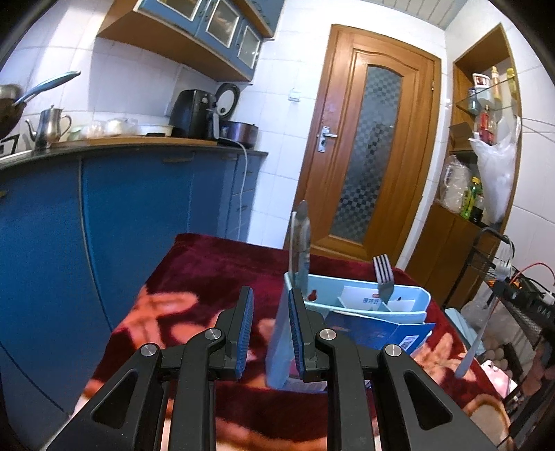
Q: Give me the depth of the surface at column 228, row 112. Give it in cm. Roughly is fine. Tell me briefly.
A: Looks like 131 cm.
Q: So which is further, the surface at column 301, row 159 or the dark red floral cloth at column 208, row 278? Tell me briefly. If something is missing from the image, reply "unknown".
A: the surface at column 301, row 159
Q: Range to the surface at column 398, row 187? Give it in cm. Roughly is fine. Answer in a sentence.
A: It's about 123 cm away.
